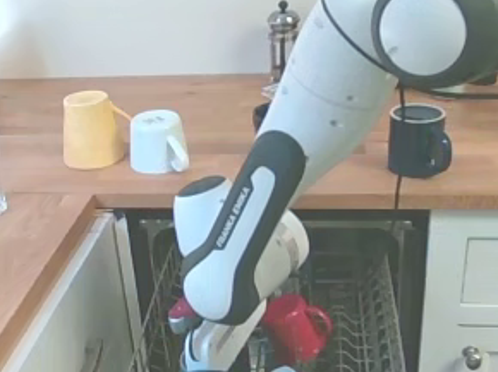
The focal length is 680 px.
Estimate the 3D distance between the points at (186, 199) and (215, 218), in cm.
4.4
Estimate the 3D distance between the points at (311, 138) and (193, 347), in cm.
33.9
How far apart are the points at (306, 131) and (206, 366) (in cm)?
35.8
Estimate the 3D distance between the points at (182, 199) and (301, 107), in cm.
24.2
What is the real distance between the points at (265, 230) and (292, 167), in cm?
7.8
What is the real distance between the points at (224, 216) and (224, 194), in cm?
12.3
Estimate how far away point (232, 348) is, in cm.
93.0
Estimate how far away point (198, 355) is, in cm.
86.6
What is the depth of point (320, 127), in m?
0.680
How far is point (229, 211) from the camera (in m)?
0.730
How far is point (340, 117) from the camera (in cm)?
67.6
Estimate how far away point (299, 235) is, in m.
0.837
